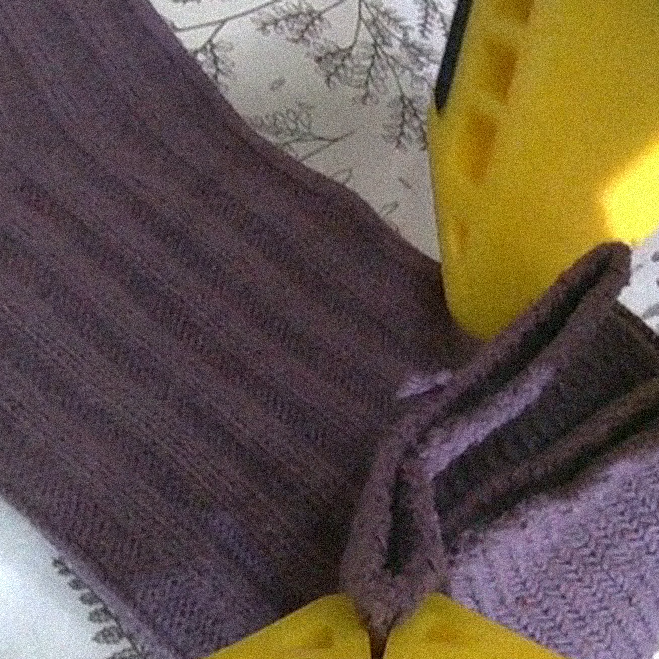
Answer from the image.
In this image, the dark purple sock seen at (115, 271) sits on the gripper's left.
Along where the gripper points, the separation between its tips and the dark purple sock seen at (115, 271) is five centimetres.
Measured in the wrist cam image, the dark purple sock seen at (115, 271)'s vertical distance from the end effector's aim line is three centimetres up.
